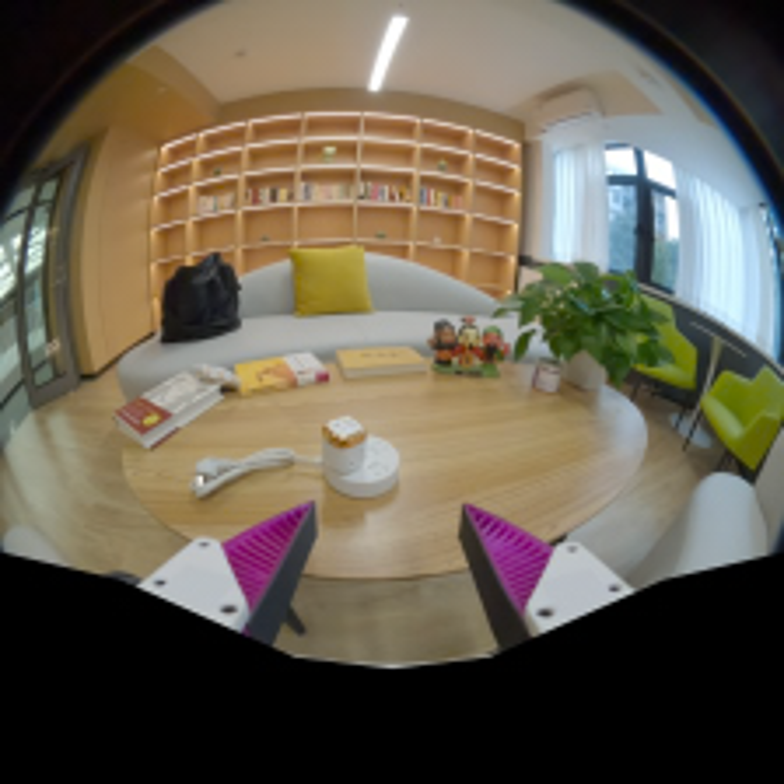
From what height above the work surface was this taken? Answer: 28.6 centimeters
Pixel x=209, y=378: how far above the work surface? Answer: 5.0 centimeters
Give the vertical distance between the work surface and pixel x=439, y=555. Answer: 0.0 centimeters
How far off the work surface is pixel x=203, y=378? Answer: 4.8 centimeters
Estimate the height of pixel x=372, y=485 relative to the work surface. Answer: 2.3 centimeters
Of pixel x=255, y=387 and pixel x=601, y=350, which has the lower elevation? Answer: pixel x=255, y=387
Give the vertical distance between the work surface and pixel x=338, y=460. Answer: 5.4 centimeters
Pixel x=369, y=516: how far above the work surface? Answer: 0.0 centimeters
